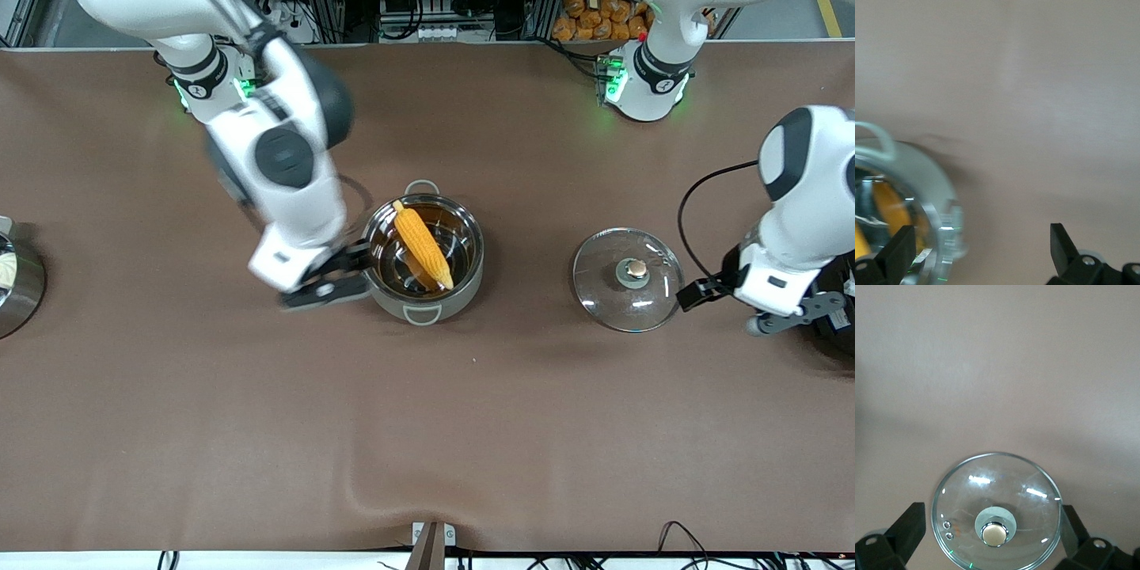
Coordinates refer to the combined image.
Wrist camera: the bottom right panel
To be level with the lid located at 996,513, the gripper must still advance 0.209 meters.
